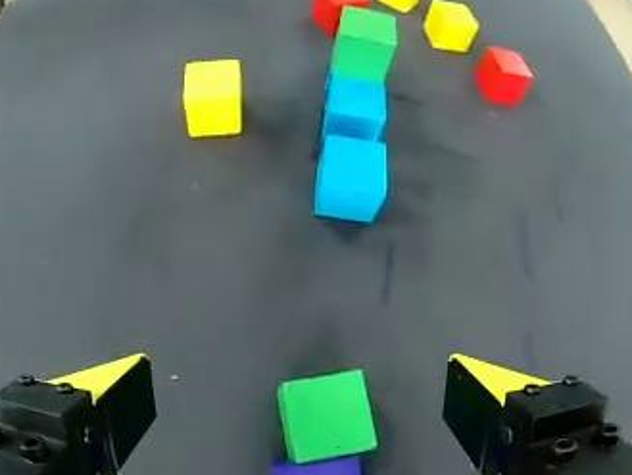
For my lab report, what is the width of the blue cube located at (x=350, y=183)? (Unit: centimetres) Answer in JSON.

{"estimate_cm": 3.3}

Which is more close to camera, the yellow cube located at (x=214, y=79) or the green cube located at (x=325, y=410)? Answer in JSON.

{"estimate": "green cube"}

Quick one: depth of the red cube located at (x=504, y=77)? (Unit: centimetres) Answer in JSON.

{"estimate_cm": 25.2}

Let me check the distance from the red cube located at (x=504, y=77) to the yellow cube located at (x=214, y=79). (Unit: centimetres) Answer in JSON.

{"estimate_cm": 19.5}

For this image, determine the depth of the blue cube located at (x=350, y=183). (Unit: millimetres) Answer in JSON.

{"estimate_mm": 182}

